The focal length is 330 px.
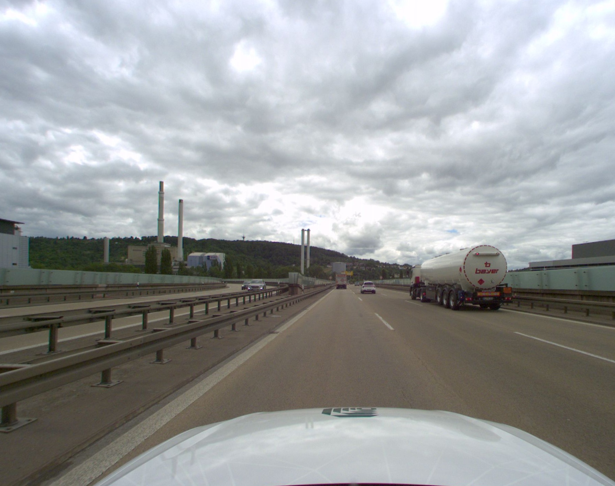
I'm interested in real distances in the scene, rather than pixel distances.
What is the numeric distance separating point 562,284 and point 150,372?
18.1 meters

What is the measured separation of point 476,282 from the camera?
50.1 feet

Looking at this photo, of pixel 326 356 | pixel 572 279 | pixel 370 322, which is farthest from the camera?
pixel 572 279

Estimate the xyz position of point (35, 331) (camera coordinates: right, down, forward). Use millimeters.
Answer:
(-4573, 1517, 6119)

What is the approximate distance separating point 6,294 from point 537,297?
21346 mm

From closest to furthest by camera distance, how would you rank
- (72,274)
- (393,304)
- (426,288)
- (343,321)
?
(343,321)
(393,304)
(426,288)
(72,274)

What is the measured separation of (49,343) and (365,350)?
666 cm

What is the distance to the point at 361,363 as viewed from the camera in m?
5.94

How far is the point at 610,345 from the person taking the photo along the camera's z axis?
22.2 ft

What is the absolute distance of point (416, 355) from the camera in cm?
640

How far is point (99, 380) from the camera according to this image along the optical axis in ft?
16.5

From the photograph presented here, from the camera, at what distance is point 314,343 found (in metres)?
8.17

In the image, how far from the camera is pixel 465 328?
10043 millimetres

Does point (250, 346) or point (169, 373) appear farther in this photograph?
point (250, 346)

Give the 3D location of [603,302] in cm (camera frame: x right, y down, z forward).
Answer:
(1097, 213, 1099)

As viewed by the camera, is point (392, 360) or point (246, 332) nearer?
point (392, 360)

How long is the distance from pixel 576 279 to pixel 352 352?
1360cm

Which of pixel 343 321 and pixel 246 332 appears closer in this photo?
pixel 246 332

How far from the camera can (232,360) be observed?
6657 mm

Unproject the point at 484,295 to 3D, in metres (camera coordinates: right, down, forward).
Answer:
(8.46, 2.41, 14.80)

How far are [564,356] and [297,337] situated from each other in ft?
20.9

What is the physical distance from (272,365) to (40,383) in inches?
139

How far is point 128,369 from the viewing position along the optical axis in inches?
219
